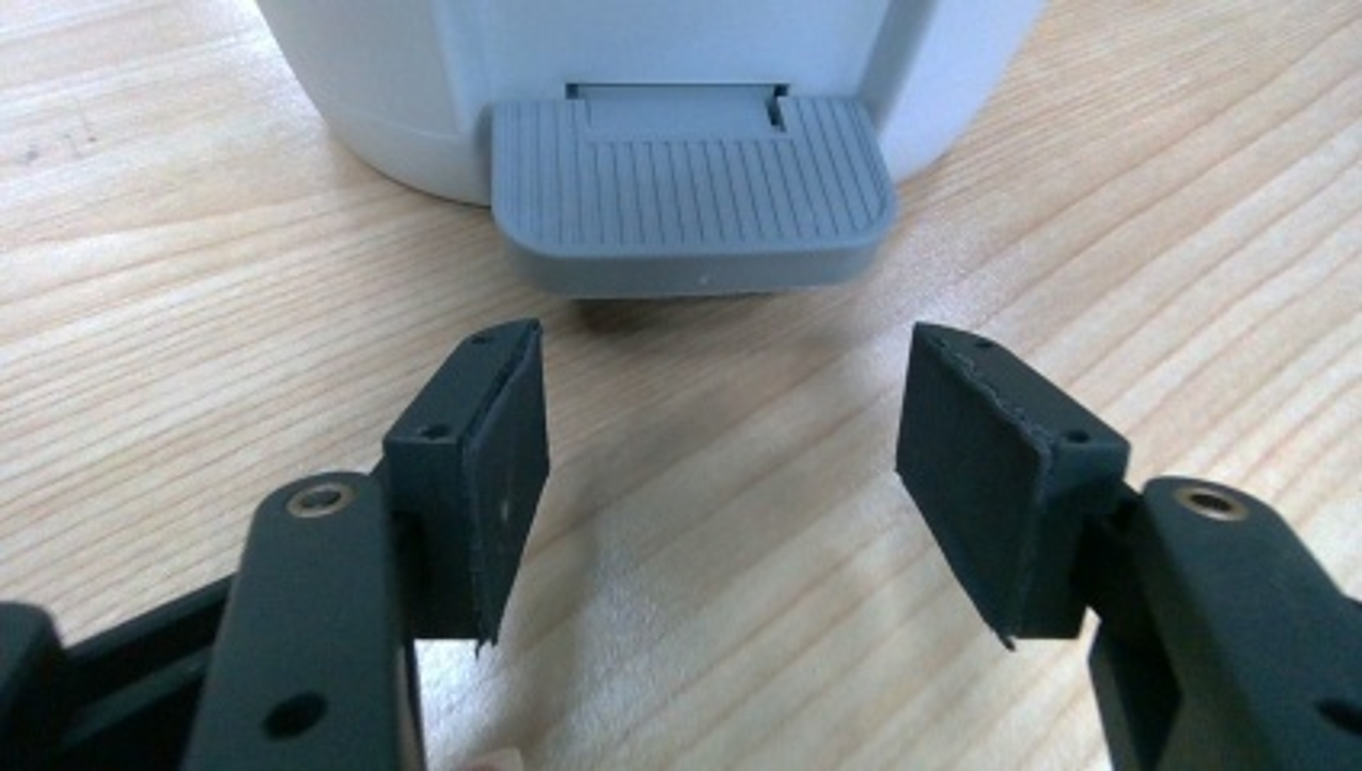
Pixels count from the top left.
Input: Need to know how long the ribbed grey pedal is before moving on.
A: 0.066 m
B: 0.279 m
C: 0.136 m
D: 0.575 m
Output: A
Input: Can you tell how far the ribbed grey pedal is from the camera?
A: 0.114 m
B: 0.067 m
Output: A
